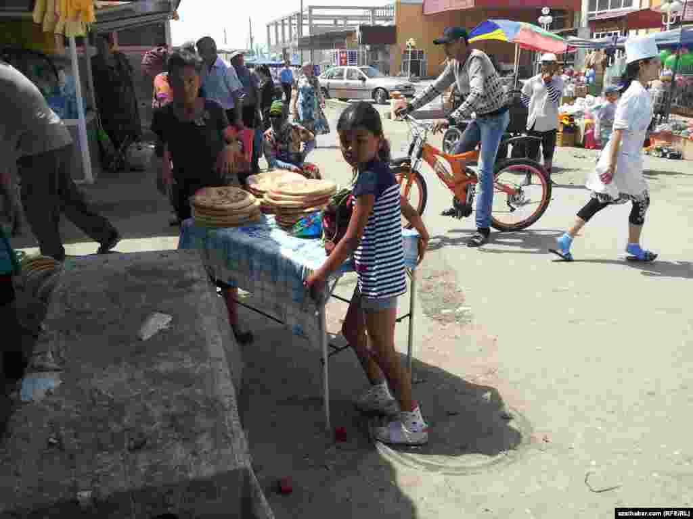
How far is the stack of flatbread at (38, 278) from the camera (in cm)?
384.8
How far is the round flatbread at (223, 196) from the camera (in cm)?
379.7
